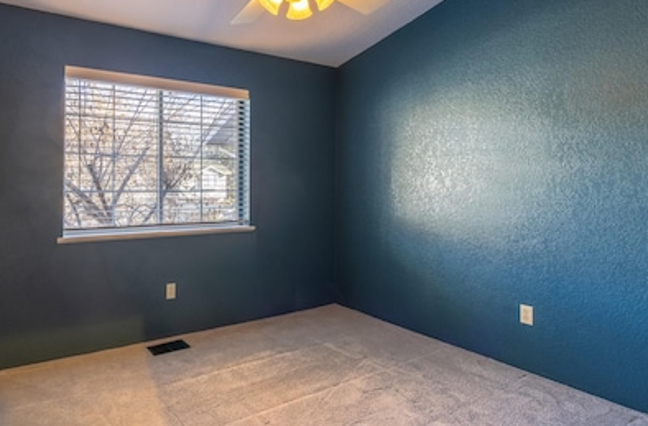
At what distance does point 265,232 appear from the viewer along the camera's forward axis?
360cm

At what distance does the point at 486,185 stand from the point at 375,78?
129 cm

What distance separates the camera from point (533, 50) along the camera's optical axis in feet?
9.30

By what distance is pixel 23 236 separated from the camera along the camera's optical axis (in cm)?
237

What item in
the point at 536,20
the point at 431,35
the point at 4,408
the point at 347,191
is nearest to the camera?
the point at 4,408

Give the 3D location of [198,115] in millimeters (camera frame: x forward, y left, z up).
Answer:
(3197, 987, 754)

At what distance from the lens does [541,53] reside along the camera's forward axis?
2.80m

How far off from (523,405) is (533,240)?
0.95 m

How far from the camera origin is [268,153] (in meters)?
3.58

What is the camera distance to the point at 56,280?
2.51m

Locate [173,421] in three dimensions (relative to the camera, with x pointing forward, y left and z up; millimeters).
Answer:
(1970, 718, -983)

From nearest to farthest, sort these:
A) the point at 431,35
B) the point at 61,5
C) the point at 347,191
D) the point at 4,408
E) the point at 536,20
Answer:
the point at 4,408, the point at 61,5, the point at 536,20, the point at 431,35, the point at 347,191

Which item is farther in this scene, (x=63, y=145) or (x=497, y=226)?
(x=497, y=226)

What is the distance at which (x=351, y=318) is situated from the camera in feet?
12.4

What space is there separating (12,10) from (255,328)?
8.96 feet

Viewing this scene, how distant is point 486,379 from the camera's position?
276 centimetres

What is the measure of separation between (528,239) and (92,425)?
104 inches

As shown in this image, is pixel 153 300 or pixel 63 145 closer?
pixel 63 145

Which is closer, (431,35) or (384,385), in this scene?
(384,385)

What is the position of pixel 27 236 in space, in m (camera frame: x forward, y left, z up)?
(2.38, 1.83, -0.15)

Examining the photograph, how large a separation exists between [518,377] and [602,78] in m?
1.74

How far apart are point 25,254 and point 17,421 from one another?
995 mm

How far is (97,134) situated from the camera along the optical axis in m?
2.70
